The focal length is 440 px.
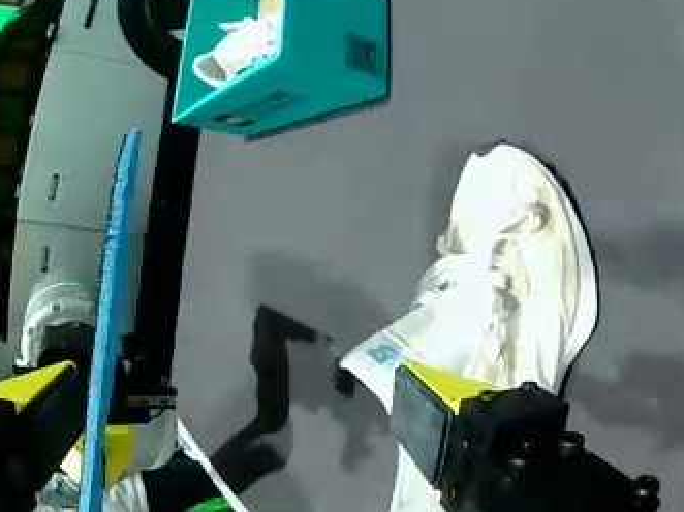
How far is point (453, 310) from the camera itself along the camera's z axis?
25.2cm

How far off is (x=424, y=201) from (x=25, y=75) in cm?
262.2

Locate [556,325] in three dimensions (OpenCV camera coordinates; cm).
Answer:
(13.8, 4.5, 25.2)

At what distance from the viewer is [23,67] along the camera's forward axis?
1.900 metres

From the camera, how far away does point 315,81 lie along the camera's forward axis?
1.426ft

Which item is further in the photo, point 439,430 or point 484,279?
point 484,279

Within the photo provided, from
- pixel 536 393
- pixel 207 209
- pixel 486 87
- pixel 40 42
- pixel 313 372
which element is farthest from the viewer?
pixel 40 42

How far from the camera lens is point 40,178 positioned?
2.048 meters

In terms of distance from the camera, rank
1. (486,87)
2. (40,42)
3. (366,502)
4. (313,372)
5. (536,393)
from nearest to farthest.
(536,393) < (486,87) < (366,502) < (313,372) < (40,42)

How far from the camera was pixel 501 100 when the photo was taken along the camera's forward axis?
1.120ft

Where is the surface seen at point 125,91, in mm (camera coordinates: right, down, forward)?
(-1291, -1002, 2291)

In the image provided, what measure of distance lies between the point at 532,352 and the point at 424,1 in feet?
1.180

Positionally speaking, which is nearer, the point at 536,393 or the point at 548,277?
the point at 536,393

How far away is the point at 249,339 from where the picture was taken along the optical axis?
0.675 m

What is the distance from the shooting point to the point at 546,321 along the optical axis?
9.93 inches

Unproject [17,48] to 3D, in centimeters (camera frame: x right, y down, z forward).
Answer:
(-187.3, -123.5, 185.5)

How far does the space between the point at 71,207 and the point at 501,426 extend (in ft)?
8.697

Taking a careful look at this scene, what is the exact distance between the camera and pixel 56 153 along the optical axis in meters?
2.088

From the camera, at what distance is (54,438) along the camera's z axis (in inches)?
3.23

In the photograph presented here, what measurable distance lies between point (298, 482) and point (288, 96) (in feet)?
1.605

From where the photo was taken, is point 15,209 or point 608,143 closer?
point 608,143

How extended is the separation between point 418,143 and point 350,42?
126mm

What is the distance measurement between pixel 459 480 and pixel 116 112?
2.738 metres
